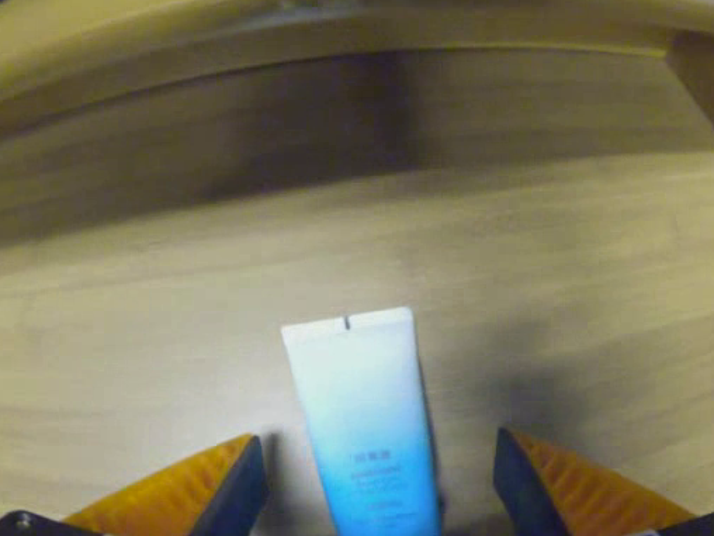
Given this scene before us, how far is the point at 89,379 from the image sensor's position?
0.173 metres

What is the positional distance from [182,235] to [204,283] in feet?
0.098

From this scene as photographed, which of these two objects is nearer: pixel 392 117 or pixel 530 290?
pixel 530 290

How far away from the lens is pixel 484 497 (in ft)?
0.492

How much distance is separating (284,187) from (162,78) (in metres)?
0.116

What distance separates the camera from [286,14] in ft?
0.311

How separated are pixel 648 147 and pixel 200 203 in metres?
0.239

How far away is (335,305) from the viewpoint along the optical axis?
183mm

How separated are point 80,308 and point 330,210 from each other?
0.128 meters

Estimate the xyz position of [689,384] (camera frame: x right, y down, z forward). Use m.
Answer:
(0.144, 0.059, 0.157)

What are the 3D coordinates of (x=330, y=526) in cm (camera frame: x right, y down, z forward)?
(-1.1, 11.2, 14.8)

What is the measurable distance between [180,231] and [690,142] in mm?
284

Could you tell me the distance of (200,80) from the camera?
23.7cm

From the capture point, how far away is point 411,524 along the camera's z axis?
0.126 meters

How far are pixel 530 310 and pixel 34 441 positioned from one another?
0.234 meters

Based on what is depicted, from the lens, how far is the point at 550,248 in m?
0.188

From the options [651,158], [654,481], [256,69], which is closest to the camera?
[654,481]

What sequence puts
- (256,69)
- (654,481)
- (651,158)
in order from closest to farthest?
1. (654,481)
2. (651,158)
3. (256,69)

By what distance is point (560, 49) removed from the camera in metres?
0.238

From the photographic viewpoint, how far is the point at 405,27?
0.217 metres

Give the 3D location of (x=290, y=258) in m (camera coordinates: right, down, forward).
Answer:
(-0.028, -0.005, 0.192)

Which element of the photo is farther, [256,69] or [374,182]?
[256,69]

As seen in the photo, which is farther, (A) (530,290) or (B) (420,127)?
(B) (420,127)
